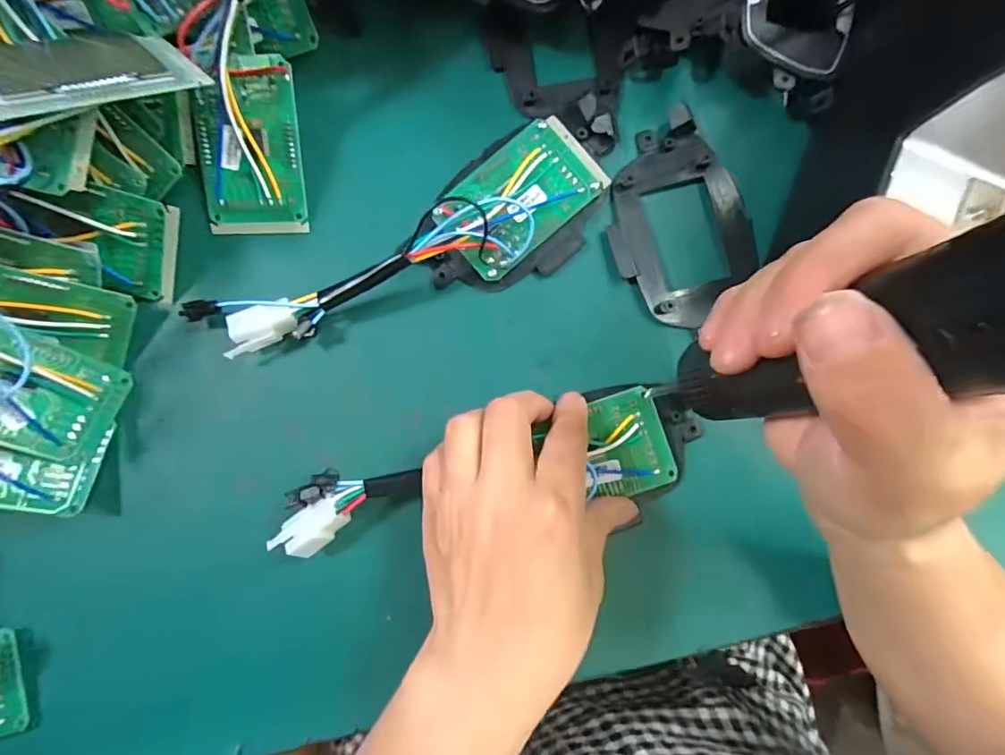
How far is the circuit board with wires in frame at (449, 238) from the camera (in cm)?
24.6
